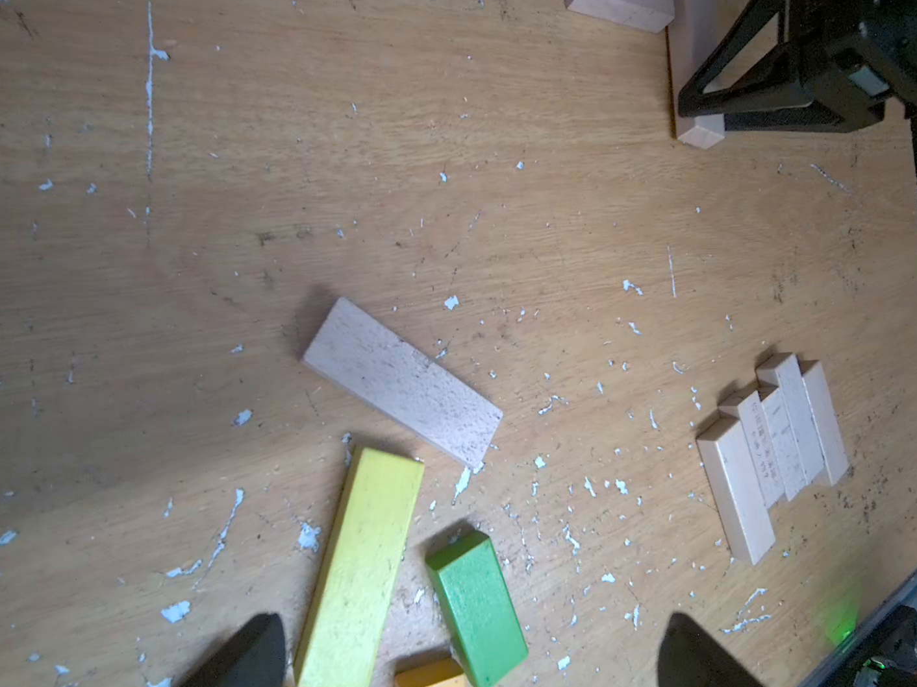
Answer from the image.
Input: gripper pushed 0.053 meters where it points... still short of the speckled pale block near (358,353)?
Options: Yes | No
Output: Yes
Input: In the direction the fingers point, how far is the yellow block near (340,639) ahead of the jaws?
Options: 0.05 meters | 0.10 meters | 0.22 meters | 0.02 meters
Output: 0.05 meters
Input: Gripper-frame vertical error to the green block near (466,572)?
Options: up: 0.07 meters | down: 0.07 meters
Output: down: 0.07 meters
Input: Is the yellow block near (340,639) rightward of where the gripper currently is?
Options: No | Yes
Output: No
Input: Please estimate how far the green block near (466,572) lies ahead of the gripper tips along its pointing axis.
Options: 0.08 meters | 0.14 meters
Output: 0.08 meters
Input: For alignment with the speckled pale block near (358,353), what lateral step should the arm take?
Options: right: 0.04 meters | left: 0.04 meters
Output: left: 0.04 meters
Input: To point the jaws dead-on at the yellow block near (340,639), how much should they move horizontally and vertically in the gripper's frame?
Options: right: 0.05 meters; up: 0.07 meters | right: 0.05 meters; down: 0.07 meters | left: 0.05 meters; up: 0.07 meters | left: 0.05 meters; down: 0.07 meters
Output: left: 0.05 meters; down: 0.07 meters
